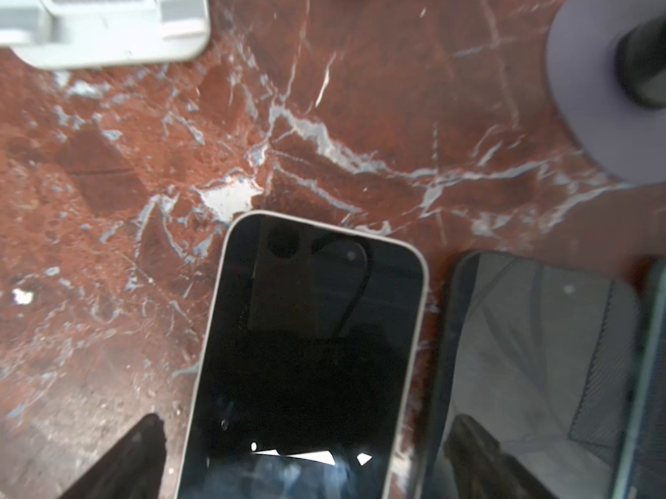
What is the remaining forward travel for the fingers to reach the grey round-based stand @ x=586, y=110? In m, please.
roughly 0.079 m
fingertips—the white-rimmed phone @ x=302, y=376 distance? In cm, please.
roughly 2.2 cm
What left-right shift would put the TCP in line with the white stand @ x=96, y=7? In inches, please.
left: 2.7 in
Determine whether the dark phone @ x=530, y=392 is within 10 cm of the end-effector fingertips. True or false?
true
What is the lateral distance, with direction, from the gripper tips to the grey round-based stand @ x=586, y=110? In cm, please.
right: 11.1 cm
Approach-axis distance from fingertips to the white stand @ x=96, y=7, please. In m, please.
roughly 0.064 m
